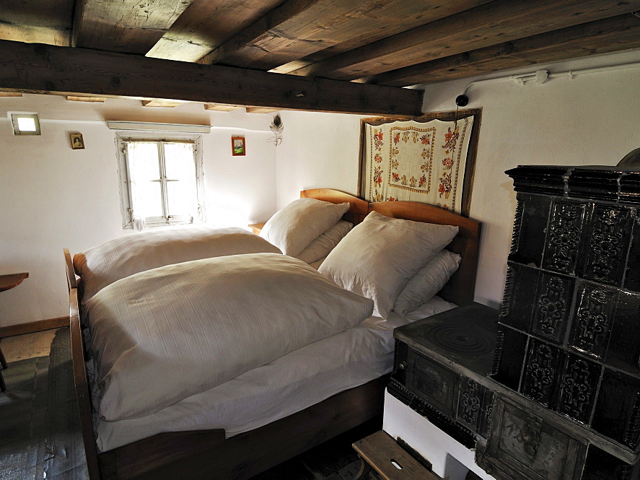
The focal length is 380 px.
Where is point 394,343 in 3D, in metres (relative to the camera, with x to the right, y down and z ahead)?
(0.38, 0.53, 1.92)

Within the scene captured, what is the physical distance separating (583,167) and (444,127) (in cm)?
133

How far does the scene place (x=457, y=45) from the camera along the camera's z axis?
1466 mm

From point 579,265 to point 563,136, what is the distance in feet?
3.27

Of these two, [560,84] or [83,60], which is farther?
[560,84]

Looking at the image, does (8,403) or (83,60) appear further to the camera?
(8,403)

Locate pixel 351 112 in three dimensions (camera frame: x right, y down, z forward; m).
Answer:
(0.17, -0.72, 2.14)

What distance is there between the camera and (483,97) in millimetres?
2059

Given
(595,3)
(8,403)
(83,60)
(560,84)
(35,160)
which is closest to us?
(595,3)

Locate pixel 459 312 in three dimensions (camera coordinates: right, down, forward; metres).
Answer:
(0.73, 0.38, 1.99)

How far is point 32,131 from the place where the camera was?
9.80ft

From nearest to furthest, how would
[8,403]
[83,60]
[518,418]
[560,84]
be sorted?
[518,418], [83,60], [560,84], [8,403]

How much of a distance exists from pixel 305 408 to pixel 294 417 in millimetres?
60

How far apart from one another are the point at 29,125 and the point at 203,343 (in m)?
2.73

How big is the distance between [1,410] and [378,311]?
2.33 meters

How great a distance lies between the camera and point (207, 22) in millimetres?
1352

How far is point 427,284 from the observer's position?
2.13 metres

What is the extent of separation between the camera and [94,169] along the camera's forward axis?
3254mm

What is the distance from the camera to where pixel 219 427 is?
58.6 inches

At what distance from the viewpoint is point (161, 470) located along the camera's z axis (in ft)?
4.63

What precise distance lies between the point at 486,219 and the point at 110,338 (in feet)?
6.28

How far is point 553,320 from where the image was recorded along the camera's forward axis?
1.09 metres

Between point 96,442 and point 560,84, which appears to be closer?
point 96,442
